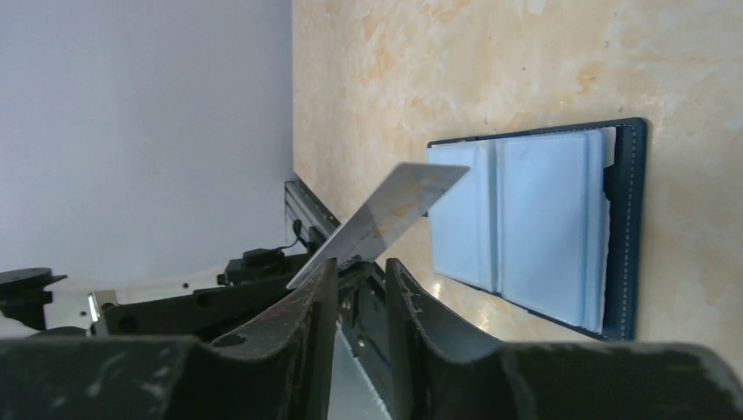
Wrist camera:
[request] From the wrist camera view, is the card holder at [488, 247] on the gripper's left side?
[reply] no
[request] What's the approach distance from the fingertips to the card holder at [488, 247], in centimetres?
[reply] It's 5.8 centimetres.
